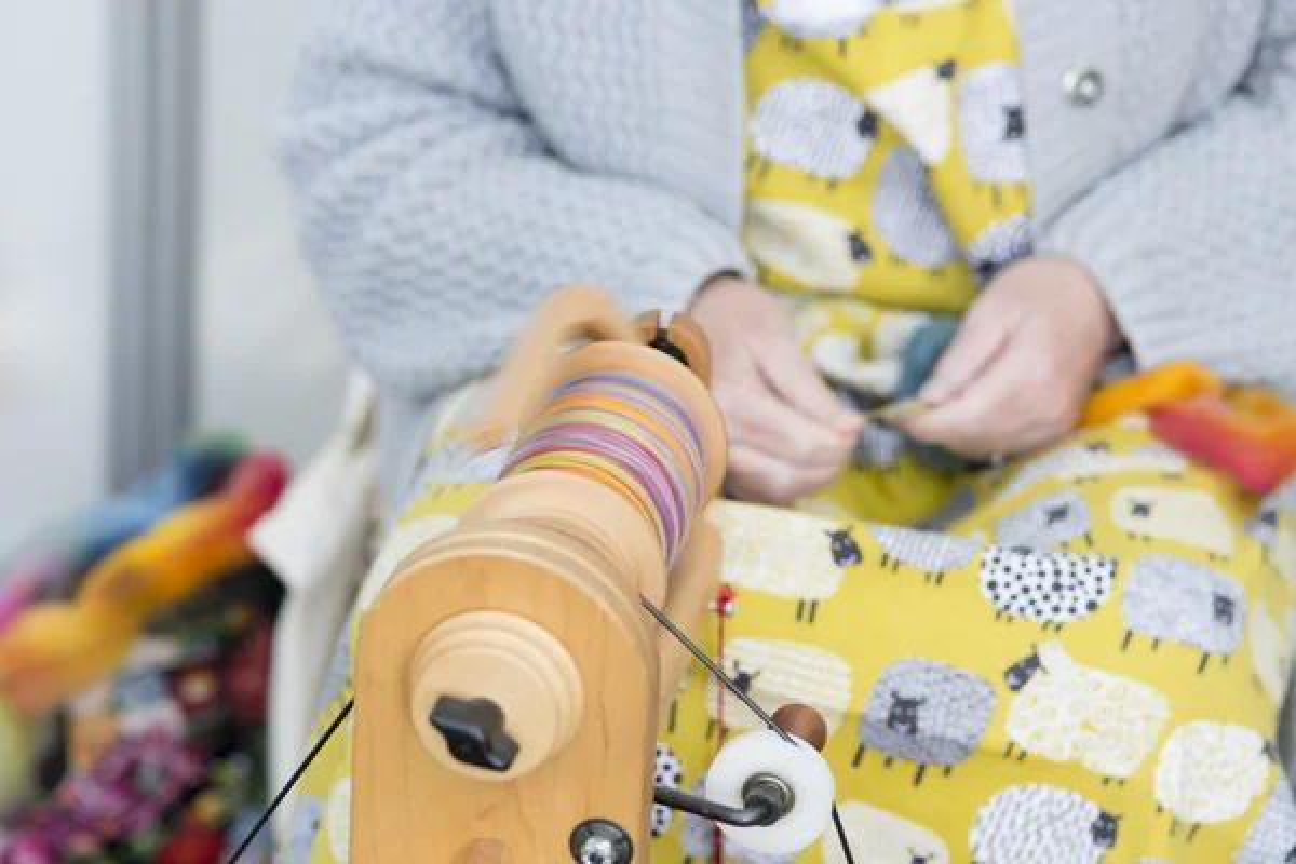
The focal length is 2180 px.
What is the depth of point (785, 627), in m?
0.96
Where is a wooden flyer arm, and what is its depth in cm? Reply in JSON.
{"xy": [562, 333], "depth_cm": 85.0}
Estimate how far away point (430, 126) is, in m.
1.22
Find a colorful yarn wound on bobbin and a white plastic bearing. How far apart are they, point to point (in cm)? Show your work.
Colorful yarn wound on bobbin: at (623, 448), depth ≈ 80.4 cm
White plastic bearing: at (787, 772), depth ≈ 78.3 cm
Gap in the image plane ≈ 13.1 cm
Depth gap = 80.4 - 78.3 = 2.1 cm
Distance = √(gap in the image plane² + depth gap²) = √(13.1² + 2.1²) = 13.3 cm
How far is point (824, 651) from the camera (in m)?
0.96
